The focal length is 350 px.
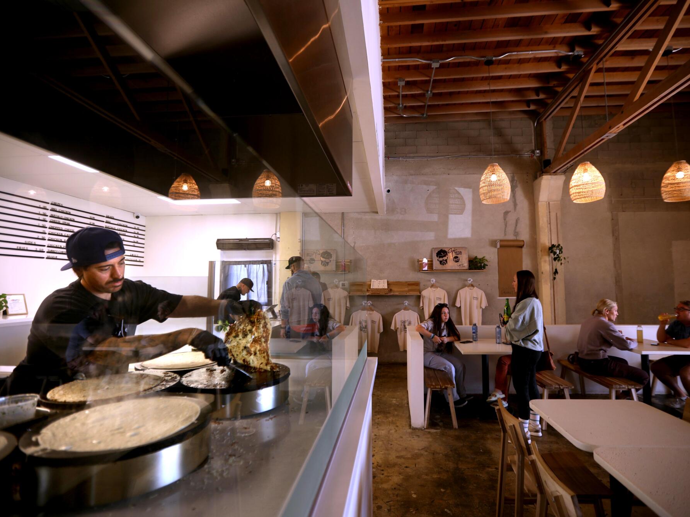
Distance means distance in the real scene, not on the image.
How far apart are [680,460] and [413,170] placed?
19.7ft

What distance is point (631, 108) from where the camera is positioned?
3987mm

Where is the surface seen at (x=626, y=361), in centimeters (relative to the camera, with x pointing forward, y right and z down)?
(405, 336, 123)

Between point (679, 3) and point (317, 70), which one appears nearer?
point (317, 70)

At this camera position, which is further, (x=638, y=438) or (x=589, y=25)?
(x=589, y=25)

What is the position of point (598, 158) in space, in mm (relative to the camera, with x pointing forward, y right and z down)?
(6332, 4723, -1864)

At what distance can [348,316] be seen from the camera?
1.33m

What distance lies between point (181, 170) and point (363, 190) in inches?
193

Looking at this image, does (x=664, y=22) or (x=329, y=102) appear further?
(x=664, y=22)

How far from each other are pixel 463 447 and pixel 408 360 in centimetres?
98

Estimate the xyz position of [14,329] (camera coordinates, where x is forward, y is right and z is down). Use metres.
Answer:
(0.25, -0.23, 0.05)

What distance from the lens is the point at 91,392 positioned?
0.93ft

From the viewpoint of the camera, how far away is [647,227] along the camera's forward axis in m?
6.14

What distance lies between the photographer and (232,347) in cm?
48

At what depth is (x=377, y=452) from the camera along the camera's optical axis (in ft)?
10.1

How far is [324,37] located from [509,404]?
451 cm

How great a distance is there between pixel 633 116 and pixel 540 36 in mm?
1463

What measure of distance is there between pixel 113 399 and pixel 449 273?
21.8 feet

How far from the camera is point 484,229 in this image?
21.7 feet

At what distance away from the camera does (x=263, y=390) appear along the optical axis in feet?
1.72

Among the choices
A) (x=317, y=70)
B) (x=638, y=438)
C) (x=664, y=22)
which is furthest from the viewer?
(x=664, y=22)

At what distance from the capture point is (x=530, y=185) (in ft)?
21.5

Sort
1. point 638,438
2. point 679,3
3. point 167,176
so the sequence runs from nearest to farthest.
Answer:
point 167,176 < point 638,438 < point 679,3
